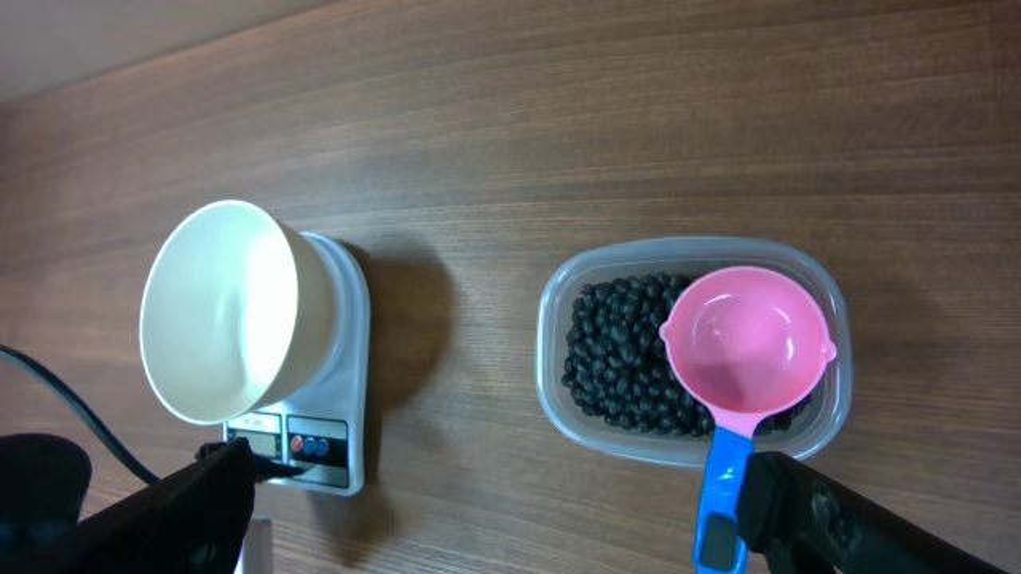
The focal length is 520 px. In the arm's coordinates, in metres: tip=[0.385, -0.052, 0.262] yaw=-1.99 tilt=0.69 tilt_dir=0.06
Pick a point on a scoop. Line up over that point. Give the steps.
Scoop: pixel (742, 332)
Where the gripper would land: (644, 409)
Offset right in the image ≈ 0.054 m
Offset up in the image ≈ 0.043 m
Image right, in the arm's axes = (cos(yaw), sin(yaw)) = (cos(-1.99), sin(-1.99)) = (-0.407, -0.913)
Image up, in the arm's axes = (-sin(yaw), cos(yaw)) = (0.913, -0.407)
Move = offset right * image right + offset up * image up = 0.054 * (-0.407, -0.913) + 0.043 * (0.913, -0.407) = (0.017, -0.067) m
Goal = tip + move = (0.385, -0.052) + (0.017, -0.067) = (0.402, -0.119) m
Distance to move = sqrt(0.017^2 + (-0.067)^2) = 0.069 m
Lined up to begin with (within 0.02 m)? 0.069 >= 0.02, so no
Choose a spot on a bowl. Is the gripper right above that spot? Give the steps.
Bowl: pixel (693, 255)
Where the gripper would land: (644, 409)
Offset right in the image ≈ 0.031 m
Offset up in the image ≈ 0.085 m
Image right, in the arm's axes = (cos(yaw), sin(yaw)) = (cos(-1.99), sin(-1.99)) = (-0.407, -0.913)
Image up, in the arm's axes = (-sin(yaw), cos(yaw)) = (0.913, -0.407)
Move = offset right * image right + offset up * image up = 0.031 * (-0.407, -0.913) + 0.085 * (0.913, -0.407) = (0.065, -0.063) m
Goal = tip + move = (0.385, -0.052) + (0.065, -0.063) = (0.450, -0.115) m
Distance to move = sqrt(0.065^2 + (-0.063)^2) = 0.091 m
Lined up (within 0.02 m)? 0.091 >= 0.02, so no
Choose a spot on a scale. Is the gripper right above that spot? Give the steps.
Scale: pixel (303, 431)
Where the gripper would land: (644, 409)
Offset right in the image ≈ -0.284 m
Offset up in the image ≈ -0.028 m
Image right, in the arm's axes = (cos(yaw), sin(yaw)) = (cos(-1.99), sin(-1.99)) = (-0.407, -0.913)
Image up, in the arm's axes = (-sin(yaw), cos(yaw)) = (0.913, -0.407)
Move = offset right * image right + offset up * image up = -0.284 * (-0.407, -0.913) + (-0.028) * (0.913, -0.407) = (0.090, 0.271) m
Goal = tip + move = (0.385, -0.052) + (0.090, 0.271) = (0.475, 0.219) m
Distance to move = sqrt(0.090^2 + 0.271^2) = 0.286 m
Lined up (within 0.02 m)? 0.286 >= 0.02, so no
